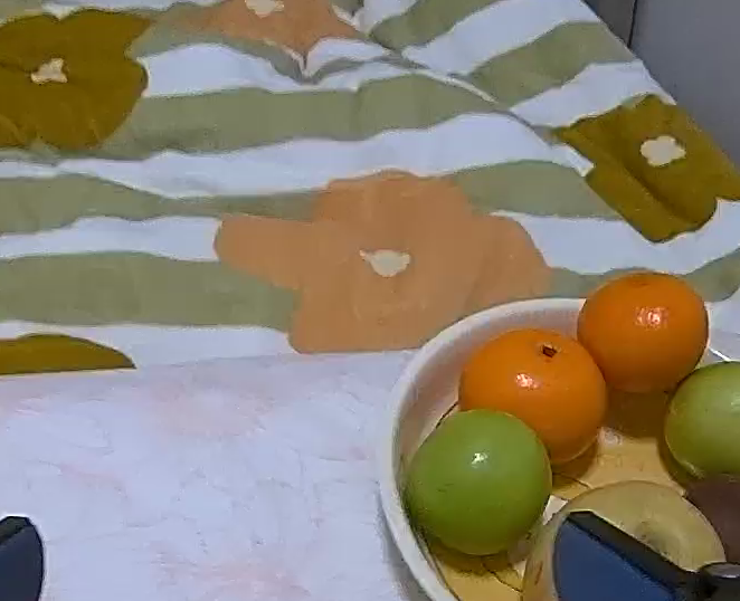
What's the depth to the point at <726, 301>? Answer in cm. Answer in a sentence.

From the lens, the point at <726, 301> is about 69.9 centimetres away.

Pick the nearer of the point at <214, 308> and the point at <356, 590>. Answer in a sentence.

Comparing how far the point at <214, 308> and the point at <356, 590> are from the camera, the nearer is the point at <356, 590>.

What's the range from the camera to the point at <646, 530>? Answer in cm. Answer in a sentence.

In camera coordinates, the point at <646, 530> has a depth of 25.9 centimetres.

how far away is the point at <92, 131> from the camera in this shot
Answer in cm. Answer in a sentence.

In camera coordinates, the point at <92, 131> has a depth of 83.0 centimetres.

